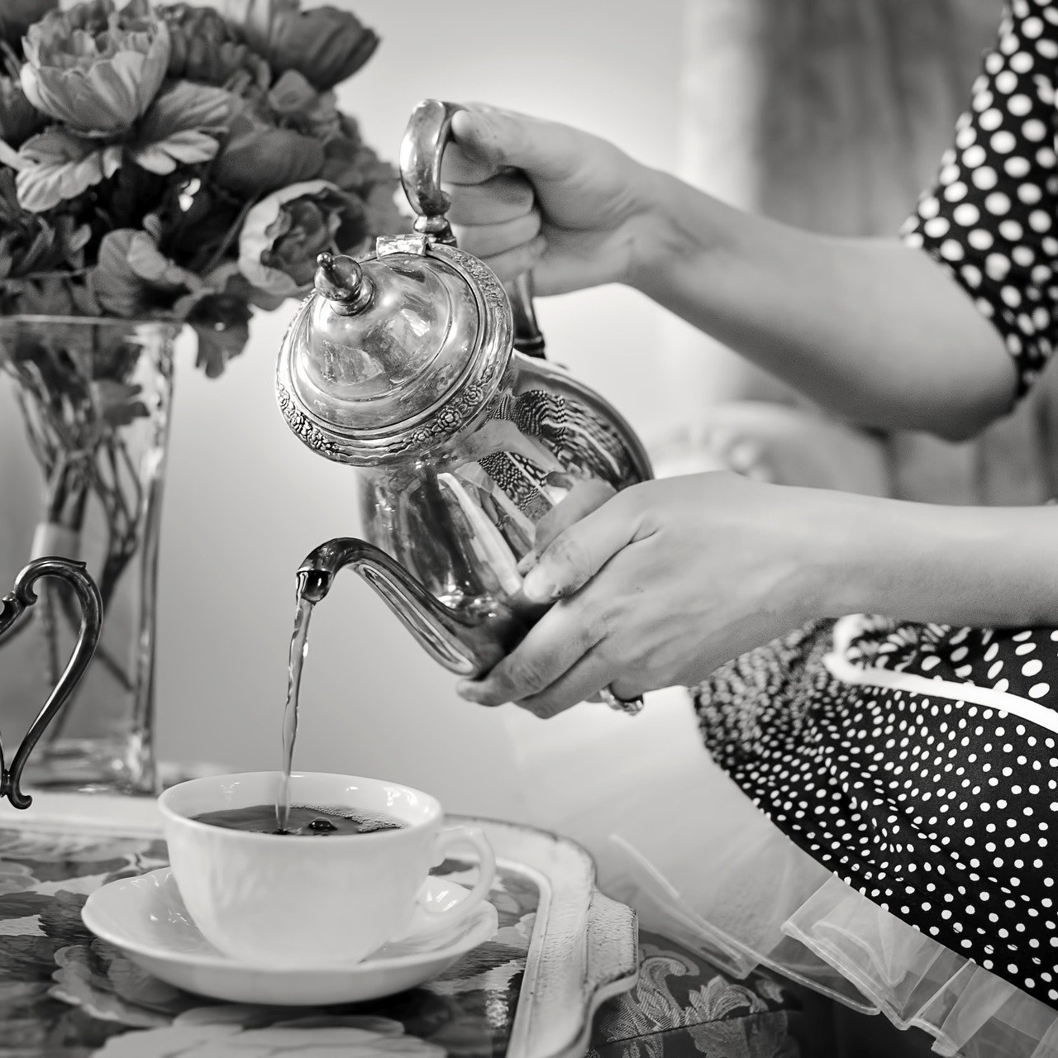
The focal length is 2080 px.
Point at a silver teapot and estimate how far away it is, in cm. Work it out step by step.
Pixel: (442, 424)
Edge pixels: (418, 105), (494, 662)
Size in pixels = √((494 - 418)² + (662 - 105)²) = 562 px
Real size ≈ 22.1 cm
Distance from the camera = focal length · real size / size in pixels = 2080 · 22.1 / 562 = 81.8 cm
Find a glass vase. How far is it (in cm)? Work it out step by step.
Pixel: (85, 511)
Edge pixels: (61, 321), (94, 792)
Size in pixels = √((94 - 61)² + (792 - 321)²) = 472 px
Real size ≈ 24.3 cm
Distance from the camera = focal length · real size / size in pixels = 2080 · 24.3 / 472 = 107.1 cm
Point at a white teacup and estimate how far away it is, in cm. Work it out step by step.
Pixel: (312, 869)
Edge pixels: (172, 863), (493, 873)
Size in pixels = √((493 - 172)² + (873 - 863)²) = 321 px
Real size ≈ 11.1 cm
Distance from the camera = focal length · real size / size in pixels = 2080 · 11.1 / 321 = 71.9 cm
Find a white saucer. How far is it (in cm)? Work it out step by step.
Pixel: (228, 979)
Edge pixels: (88, 928), (488, 938)
Size in pixels = √((488 - 88)² + (938 - 928)²) = 400 px
Real size ≈ 14.1 cm
Distance from the camera = focal length · real size / size in pixels = 2080 · 14.1 / 400 = 73.3 cm
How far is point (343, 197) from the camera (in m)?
1.041
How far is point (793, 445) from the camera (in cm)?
128.2
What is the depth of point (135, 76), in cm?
95.9
